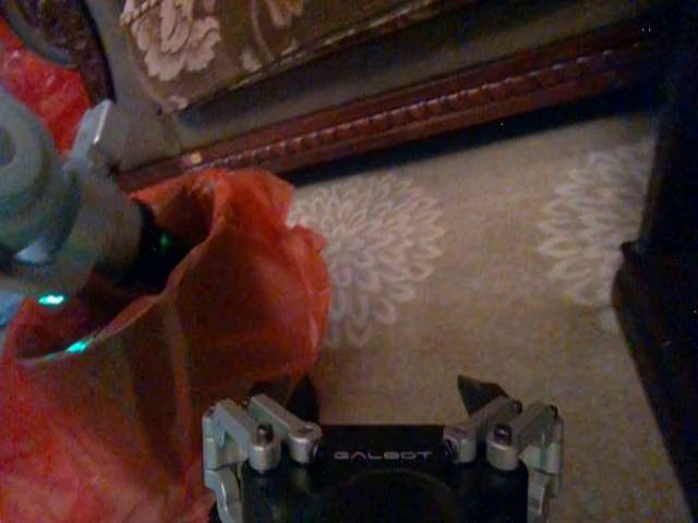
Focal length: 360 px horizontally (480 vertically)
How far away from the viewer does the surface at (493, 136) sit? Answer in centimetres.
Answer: About 83.4 cm.
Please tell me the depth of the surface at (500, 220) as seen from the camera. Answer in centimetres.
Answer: The surface at (500, 220) sits about 64.5 cm away.
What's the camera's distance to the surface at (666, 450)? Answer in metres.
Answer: That's 0.353 m.
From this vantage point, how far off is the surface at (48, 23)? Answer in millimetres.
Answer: About 785 mm.
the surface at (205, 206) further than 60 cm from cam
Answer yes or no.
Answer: No
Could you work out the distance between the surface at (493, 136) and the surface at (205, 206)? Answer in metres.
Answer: Close to 0.676 m.
